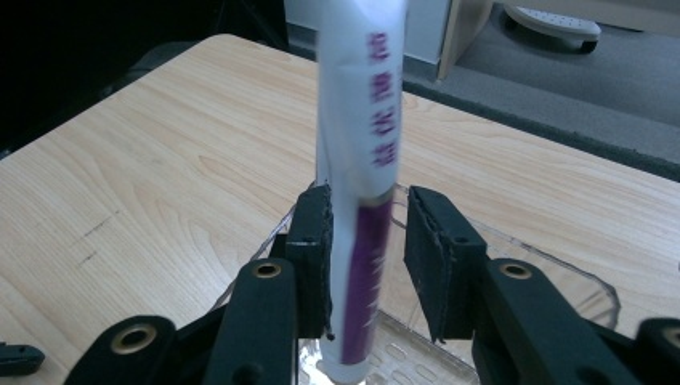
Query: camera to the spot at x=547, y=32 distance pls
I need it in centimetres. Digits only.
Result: 147.8
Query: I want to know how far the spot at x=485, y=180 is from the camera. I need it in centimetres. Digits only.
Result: 29.0
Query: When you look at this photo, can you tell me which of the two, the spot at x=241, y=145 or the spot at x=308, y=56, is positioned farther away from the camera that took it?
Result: spot at x=308, y=56
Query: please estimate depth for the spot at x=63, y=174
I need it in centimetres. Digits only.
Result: 31.1
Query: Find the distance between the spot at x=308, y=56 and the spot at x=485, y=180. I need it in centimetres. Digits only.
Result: 140.6
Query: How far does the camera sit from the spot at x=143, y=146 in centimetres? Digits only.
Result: 33.1
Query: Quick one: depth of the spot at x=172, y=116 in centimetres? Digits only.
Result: 35.9
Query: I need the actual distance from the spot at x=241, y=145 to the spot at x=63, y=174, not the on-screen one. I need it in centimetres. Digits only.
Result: 16.0
